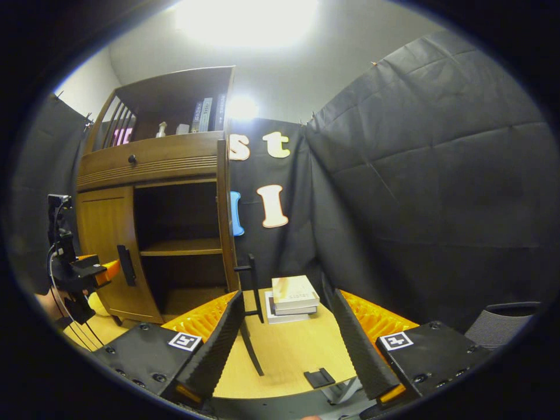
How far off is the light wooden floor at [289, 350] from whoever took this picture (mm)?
431
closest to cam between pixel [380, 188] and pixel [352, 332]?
pixel [352, 332]
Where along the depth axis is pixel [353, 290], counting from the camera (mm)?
865
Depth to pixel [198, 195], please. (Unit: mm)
785
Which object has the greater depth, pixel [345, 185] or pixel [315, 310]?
pixel [345, 185]
